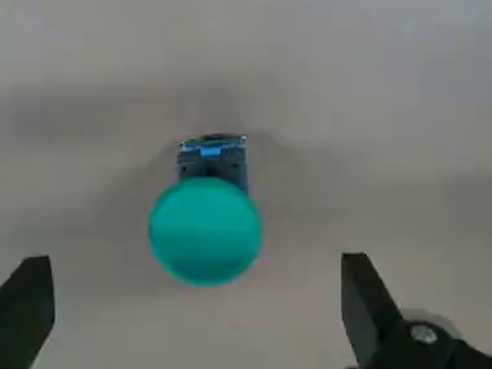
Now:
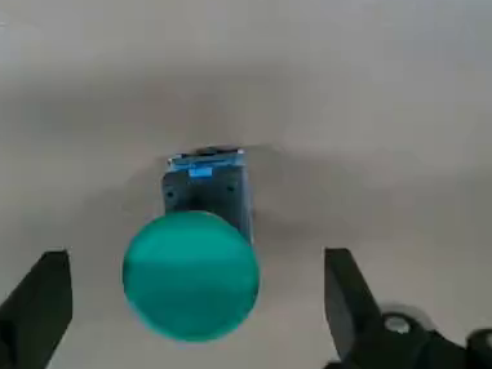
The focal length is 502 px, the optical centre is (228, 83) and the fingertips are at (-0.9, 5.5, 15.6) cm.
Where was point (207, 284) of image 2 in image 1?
[219, 235]
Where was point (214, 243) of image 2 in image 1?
[225, 200]
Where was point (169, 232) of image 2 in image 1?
[189, 191]
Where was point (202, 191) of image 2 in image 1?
[211, 166]
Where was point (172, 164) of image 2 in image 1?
[183, 146]
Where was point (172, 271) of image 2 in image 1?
[190, 224]
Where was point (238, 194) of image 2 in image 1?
[242, 171]
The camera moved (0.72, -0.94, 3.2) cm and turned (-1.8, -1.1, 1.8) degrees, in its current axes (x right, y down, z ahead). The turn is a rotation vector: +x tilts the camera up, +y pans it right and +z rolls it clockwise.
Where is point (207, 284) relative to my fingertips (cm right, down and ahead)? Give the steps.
In image 1: (219, 235)
Lens distortion: small
Corrected for the turn = (219, 235) rotated by (1.8, 1.1, -1.8) degrees = (233, 218)
Disparity in y = 218 - 284 = -66 px
Pixels from centre = 218 - 83 = 135 px
Depth = (focal length * move down - pixels from centre * move ahead) / disparity = (502 * (-0.94) - 135 * 3.2) / (-66) = (-471.88 - 432) / (-66) = -903.88 / (-66) = 13.7 cm
Right of the camera = (x - centre x) * depth / focal length = (207 - 228) * 13.7 / 502 = -0.6 cm
Down from the camera = (y - centre y) * depth / focal length = (284 - 83) * 13.7 / 502 = 5.5 cm
From the fingertips = (right, down, depth) - fingertips = (-0.6, 5.5, 13.7) - (-0.9, 5.5, 15.6) = (0.3, 0.0, -1.9) cm
Between the fingers? yes
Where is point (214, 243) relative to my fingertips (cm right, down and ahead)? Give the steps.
In image 1: (225, 200)
Lens distortion: small
Corrected for the turn = (225, 200) rotated by (1.8, 1.1, -1.8) degrees = (238, 183)
Disparity in y = 183 - 243 = -60 px
Pixels from centre = 183 - 83 = 100 px
Depth = (focal length * move down - pixels from centre * move ahead) / disparity = (502 * (-0.94) - 100 * 3.2) / (-60) = (-471.88 - 320) / (-60) = -791.88 / (-60) = 13.2 cm
Right of the camera = (x - centre x) * depth / focal length = (214 - 228) * 13.2 / 502 = -0.4 cm
Down from the camera = (y - centre y) * depth / focal length = (243 - 83) * 13.2 / 502 = 4.2 cm
From the fingertips = (right, down, depth) - fingertips = (-0.4, 4.2, 13.2) - (-0.9, 5.5, 15.6) = (0.5, -1.3, -2.4) cm
Between the fingers? maybe
